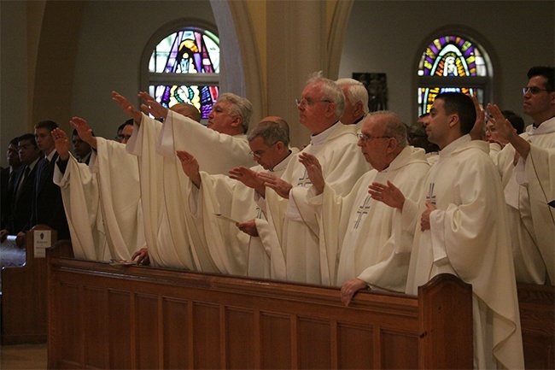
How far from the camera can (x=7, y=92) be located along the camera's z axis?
38.9 ft

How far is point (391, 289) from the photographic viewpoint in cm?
445

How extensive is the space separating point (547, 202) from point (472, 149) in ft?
2.98

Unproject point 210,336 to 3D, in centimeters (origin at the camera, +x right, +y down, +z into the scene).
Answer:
(-38, 85, 506)

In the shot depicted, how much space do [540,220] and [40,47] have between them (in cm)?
884

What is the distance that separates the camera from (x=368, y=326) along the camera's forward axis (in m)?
4.12

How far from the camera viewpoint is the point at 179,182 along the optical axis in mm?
5801

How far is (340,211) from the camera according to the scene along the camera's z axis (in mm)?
4910

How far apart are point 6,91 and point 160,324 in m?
7.36

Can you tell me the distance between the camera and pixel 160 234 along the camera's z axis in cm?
580

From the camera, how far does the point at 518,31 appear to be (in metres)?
14.8

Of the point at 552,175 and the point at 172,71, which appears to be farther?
the point at 172,71

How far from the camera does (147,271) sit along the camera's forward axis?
5570mm

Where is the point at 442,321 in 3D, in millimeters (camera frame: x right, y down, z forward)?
(693, 573, 3781)

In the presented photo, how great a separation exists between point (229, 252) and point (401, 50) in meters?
9.38

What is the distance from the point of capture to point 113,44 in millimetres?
14016

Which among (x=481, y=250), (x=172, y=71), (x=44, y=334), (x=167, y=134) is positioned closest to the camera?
(x=481, y=250)

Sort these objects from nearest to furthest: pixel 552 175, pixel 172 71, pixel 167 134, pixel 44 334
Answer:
pixel 552 175, pixel 167 134, pixel 44 334, pixel 172 71

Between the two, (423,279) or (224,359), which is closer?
(423,279)

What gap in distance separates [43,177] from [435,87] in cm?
847

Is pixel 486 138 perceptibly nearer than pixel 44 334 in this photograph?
Yes

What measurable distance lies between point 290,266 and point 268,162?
77 centimetres

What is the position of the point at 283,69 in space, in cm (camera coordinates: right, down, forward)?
(5, -109, 850)
